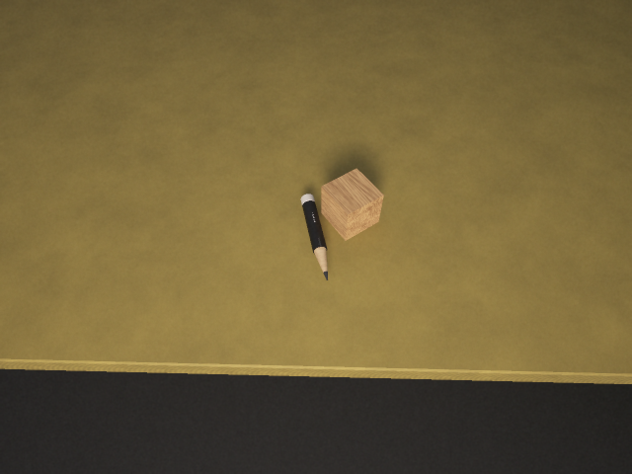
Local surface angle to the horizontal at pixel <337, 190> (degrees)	0
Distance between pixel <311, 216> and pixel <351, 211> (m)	0.058
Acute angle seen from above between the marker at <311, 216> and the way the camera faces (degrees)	10
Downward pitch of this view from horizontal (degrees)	55
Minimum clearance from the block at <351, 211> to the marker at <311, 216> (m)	0.006
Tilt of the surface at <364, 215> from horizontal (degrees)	90
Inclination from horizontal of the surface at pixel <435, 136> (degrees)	0
